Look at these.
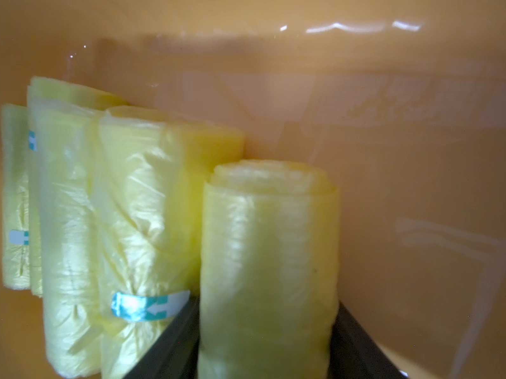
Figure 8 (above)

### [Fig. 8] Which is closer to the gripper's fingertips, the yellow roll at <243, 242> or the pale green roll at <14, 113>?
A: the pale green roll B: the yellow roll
B

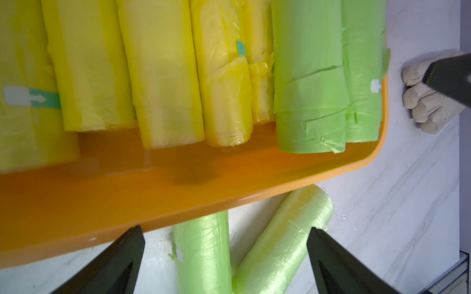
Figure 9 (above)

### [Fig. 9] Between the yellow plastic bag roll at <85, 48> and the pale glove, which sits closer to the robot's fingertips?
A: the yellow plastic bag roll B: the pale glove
A

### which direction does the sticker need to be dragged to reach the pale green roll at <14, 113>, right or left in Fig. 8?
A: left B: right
A

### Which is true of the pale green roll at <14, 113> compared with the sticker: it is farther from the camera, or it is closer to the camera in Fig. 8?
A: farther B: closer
A

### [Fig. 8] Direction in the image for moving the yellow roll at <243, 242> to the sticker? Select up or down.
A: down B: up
A

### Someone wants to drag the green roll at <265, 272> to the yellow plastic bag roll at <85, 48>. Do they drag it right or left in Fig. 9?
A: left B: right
A

